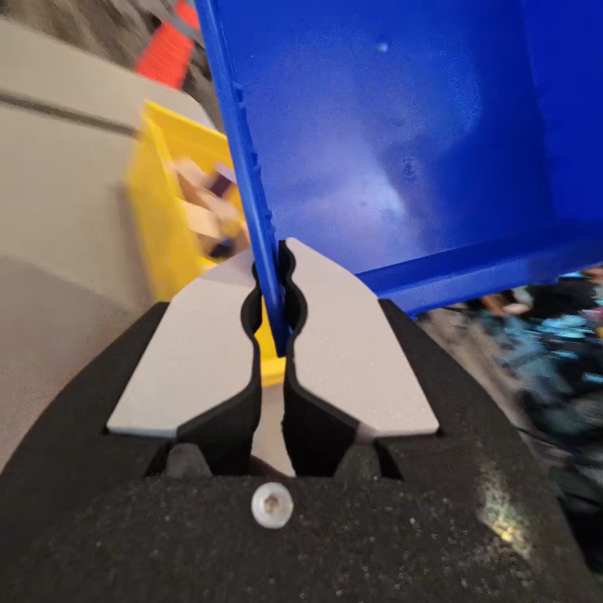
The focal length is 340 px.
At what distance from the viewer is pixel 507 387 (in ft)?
10.773

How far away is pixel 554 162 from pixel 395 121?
4.07 inches

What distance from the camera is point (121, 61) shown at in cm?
174.3

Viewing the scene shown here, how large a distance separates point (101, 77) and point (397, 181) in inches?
20.40

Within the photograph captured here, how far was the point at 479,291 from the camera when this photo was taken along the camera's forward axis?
6.31 inches

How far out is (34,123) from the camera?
0.335 metres

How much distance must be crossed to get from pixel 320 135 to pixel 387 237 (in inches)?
2.77

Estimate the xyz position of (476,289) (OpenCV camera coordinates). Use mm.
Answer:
(79, -7, 160)

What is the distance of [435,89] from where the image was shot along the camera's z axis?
0.192 metres

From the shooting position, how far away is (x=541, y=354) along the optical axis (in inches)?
173.42

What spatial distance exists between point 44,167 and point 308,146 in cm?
30.7

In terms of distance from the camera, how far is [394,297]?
0.491 ft

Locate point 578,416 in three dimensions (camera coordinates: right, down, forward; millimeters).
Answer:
(2420, 964, 3258)

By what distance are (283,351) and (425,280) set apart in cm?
7.7

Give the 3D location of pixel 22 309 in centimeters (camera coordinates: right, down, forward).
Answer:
(-21.6, 0.4, 24.8)

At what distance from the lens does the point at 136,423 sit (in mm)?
64

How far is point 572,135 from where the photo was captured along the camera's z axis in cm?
19.7

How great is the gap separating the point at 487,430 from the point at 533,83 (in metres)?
0.235
